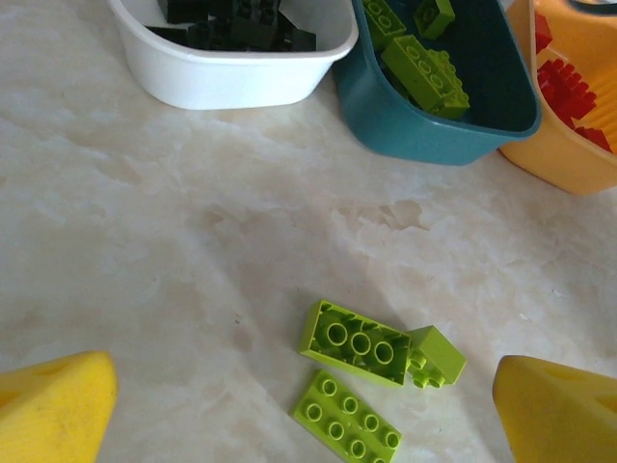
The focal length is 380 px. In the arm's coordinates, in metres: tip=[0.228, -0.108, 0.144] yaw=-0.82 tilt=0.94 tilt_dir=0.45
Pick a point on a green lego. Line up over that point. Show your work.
Green lego: at (331, 412)
Where the gripper would land: (214, 391)
Error right in the picture ≈ 0.065 m
Error up in the picture ≈ -0.010 m
Picture right, in the arm's axes = (cos(yaw), sin(yaw)) = (cos(-0.82), sin(-0.82)) = (0.682, -0.731)
Picture up, in the arm's axes = (-sin(yaw), cos(yaw)) = (0.731, 0.682)
Move = error right × picture right + error up × picture up = 0.065 × (0.682, -0.731) + (-0.010) × (0.731, 0.682) = (0.037, -0.054) m
Target = tip + move = (0.228, -0.108) + (0.037, -0.054) = (0.265, -0.162) m
Length of the move = √(0.037² + (-0.054)²) = 0.065 m
Lined up already (within 0.02 m)? 0.065 ≥ 0.02, so no
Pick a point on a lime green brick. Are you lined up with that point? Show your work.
Lime green brick: at (436, 362)
Where the gripper would land: (214, 391)
Error right in the picture ≈ 0.124 m
Error up in the picture ≈ 0.017 m
Picture right, in the arm's axes = (cos(yaw), sin(yaw)) = (cos(-0.82), sin(-0.82)) = (0.682, -0.731)
Picture up, in the arm's axes = (-sin(yaw), cos(yaw)) = (0.731, 0.682)
Move = error right × picture right + error up × picture up = 0.124 × (0.682, -0.731) + 0.017 × (0.731, 0.682) = (0.097, -0.079) m
Target = tip + move = (0.228, -0.108) + (0.097, -0.079) = (0.325, -0.187) m
Length of the move = √(0.097² + (-0.079)²) = 0.125 m
Lined up (within 0.02 m)? 0.125 ≥ 0.02, so no
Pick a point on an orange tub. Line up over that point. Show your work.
Orange tub: at (555, 154)
Where the gripper would land: (214, 391)
Error right in the picture ≈ 0.273 m
Error up in the picture ≈ 0.196 m
Picture right, in the arm's axes = (cos(yaw), sin(yaw)) = (cos(-0.82), sin(-0.82)) = (0.682, -0.731)
Picture up, in the arm's axes = (-sin(yaw), cos(yaw)) = (0.731, 0.682)
Move = error right × picture right + error up × picture up = 0.273 × (0.682, -0.731) + 0.196 × (0.731, 0.682) = (0.329, -0.066) m
Target = tip + move = (0.228, -0.108) + (0.329, -0.066) = (0.557, -0.174) m
Length of the move = √(0.329² + (-0.066)²) = 0.336 m
Lined up already (within 0.02 m)? 0.336 ≥ 0.02, so no
